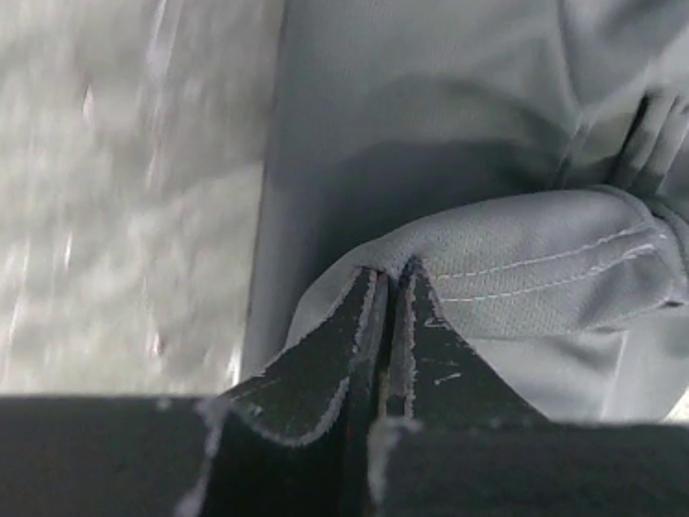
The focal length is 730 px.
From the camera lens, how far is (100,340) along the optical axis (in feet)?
0.591

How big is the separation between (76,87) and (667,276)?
0.571 feet

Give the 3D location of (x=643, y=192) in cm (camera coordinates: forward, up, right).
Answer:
(25.1, 2.3, 10.9)

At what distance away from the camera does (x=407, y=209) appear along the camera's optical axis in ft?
0.683

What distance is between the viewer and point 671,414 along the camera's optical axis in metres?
0.379

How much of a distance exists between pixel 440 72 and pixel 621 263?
7.9cm

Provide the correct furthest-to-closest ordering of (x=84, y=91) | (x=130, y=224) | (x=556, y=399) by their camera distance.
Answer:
(x=556, y=399), (x=130, y=224), (x=84, y=91)

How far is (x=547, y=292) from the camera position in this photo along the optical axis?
19.9cm

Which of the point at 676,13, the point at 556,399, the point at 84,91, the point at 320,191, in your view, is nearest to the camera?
the point at 84,91

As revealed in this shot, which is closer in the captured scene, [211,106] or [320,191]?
[211,106]

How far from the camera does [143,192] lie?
165mm

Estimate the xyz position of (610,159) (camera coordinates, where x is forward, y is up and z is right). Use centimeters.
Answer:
(24.1, 3.4, 9.3)

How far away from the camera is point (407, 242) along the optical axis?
176 millimetres

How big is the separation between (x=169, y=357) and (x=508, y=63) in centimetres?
12.1

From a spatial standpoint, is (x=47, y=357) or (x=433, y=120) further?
(x=433, y=120)

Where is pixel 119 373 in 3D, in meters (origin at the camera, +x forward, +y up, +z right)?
(0.188, -0.028, -0.055)

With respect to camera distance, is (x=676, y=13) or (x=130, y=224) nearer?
(x=130, y=224)

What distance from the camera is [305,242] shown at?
195 mm

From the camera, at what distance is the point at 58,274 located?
16.6 centimetres

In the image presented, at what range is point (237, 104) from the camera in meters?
0.165

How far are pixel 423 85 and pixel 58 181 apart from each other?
92 mm

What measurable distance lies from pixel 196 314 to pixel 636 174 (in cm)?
15.9
